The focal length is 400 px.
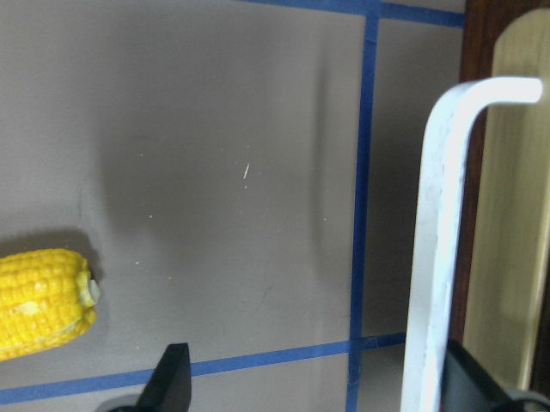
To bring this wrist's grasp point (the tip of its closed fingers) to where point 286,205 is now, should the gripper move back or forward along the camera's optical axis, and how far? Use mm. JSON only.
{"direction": "forward", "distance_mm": 109}

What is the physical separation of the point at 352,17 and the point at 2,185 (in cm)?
23.3

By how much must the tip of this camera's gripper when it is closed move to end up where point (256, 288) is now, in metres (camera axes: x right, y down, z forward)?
(-0.027, -0.002, 0.114)

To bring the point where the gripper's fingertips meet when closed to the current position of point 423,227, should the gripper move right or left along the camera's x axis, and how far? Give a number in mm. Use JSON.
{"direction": "right", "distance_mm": 37}

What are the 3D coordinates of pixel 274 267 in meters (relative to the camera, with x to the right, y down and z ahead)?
(-0.002, 0.041, 0.275)

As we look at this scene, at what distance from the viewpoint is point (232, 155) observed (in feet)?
0.828

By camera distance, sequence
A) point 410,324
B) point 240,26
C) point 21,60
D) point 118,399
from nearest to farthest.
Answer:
point 410,324 < point 21,60 < point 240,26 < point 118,399

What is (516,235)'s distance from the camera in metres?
0.154

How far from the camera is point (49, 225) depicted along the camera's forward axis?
9.03 inches

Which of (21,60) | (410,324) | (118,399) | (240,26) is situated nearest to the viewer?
(410,324)

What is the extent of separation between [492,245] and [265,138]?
14.6 centimetres

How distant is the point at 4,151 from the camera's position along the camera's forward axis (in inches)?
8.49

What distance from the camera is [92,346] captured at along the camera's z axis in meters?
0.249

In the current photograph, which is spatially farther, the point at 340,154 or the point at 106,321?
the point at 340,154

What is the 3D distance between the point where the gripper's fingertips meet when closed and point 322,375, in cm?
16.1

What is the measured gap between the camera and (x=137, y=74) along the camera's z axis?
0.228 meters

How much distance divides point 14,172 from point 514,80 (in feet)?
0.793

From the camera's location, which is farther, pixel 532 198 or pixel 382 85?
pixel 382 85

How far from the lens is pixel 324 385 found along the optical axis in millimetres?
305

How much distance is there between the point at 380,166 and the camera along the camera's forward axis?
0.937 feet

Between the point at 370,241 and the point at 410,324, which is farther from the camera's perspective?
the point at 370,241

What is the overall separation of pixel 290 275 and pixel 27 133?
7.15 inches

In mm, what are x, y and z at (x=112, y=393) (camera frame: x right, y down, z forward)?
(-107, 121, 258)

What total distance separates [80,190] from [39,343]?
0.278 feet

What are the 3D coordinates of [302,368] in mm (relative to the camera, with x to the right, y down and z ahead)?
(19, 120, 297)

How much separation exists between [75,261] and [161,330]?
0.076 m

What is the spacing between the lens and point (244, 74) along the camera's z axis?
24.5 cm
